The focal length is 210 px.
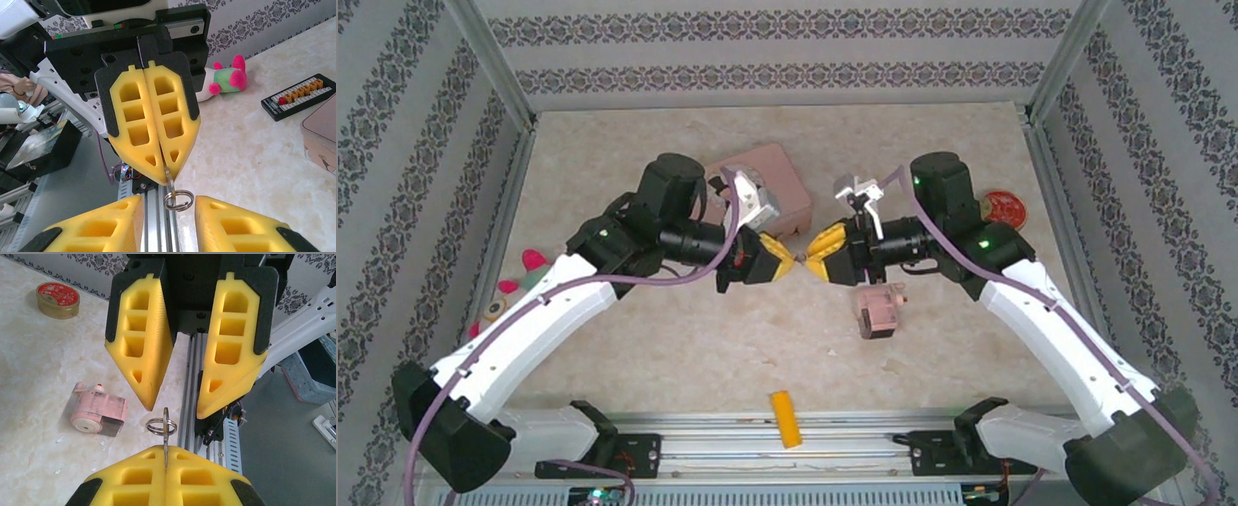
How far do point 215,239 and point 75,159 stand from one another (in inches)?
30.87

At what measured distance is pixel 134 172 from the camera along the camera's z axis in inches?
21.70

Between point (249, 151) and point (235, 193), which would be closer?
point (235, 193)

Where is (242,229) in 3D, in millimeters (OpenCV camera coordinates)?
(26, 37, 72)

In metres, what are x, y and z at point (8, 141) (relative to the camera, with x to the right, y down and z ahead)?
(-1.791, 0.168, 2.266)

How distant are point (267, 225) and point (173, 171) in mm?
52

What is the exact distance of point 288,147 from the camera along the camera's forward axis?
407 mm

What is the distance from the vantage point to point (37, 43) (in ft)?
1.250

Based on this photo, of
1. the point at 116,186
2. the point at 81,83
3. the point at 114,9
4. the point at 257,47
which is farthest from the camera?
the point at 257,47

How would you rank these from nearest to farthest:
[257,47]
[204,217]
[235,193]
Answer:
1. [204,217]
2. [235,193]
3. [257,47]

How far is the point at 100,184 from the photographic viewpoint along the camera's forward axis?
1.943 feet

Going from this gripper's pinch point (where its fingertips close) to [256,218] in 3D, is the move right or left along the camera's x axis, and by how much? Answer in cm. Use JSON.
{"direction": "right", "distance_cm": 2.9}

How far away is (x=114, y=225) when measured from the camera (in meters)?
0.070

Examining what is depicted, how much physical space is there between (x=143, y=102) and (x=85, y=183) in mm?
606

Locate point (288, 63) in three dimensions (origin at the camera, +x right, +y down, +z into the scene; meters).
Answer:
(0.336, -0.176, 0.571)

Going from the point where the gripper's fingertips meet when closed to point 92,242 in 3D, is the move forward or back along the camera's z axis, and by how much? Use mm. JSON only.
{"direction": "back", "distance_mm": 36}

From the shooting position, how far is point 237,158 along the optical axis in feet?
1.457

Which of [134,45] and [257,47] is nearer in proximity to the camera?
[134,45]

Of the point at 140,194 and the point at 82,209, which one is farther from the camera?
the point at 82,209

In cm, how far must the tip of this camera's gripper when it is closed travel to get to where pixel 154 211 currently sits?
39.3

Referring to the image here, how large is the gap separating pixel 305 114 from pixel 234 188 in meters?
0.225

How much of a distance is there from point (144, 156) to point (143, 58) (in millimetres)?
52

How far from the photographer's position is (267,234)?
2.38 inches

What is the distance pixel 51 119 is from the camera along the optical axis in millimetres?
1217

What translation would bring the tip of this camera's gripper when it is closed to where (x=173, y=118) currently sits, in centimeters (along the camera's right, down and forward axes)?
(0.1, -4.0, 1.6)

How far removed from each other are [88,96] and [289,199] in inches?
14.09

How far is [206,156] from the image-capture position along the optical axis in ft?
1.600
